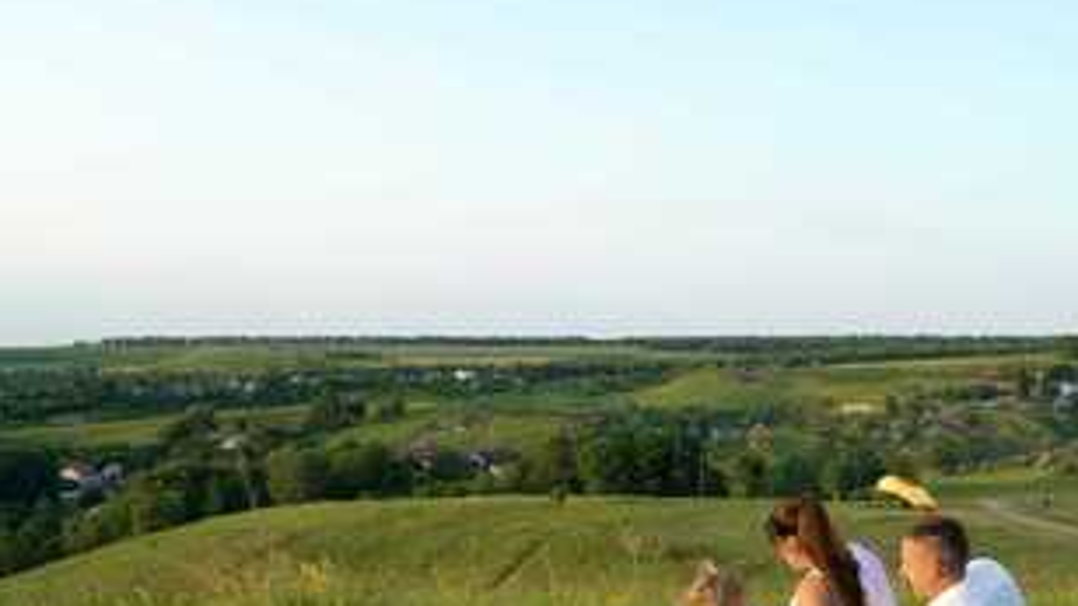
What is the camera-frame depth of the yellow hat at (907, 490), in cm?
396.1
